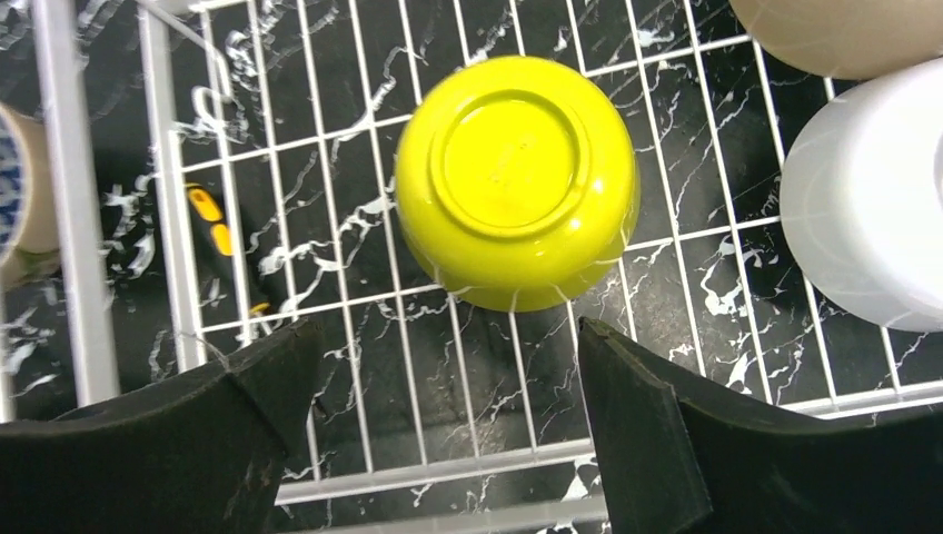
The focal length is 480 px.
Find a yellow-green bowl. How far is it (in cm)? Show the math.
Location: (518, 191)
Edges: (491, 59), (541, 308)
Apparent size = sqrt((541 - 491)**2 + (308 - 59)**2) = 254 px
True size ~ 10.3 cm
Depth = focal length * true size / apparent size = 480 * 10.3 / 254 = 19.5 cm
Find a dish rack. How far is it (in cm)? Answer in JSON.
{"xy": [60, 69], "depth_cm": 18.8}
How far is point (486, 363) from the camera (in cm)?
27.0
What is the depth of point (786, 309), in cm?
25.1
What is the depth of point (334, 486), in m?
0.227
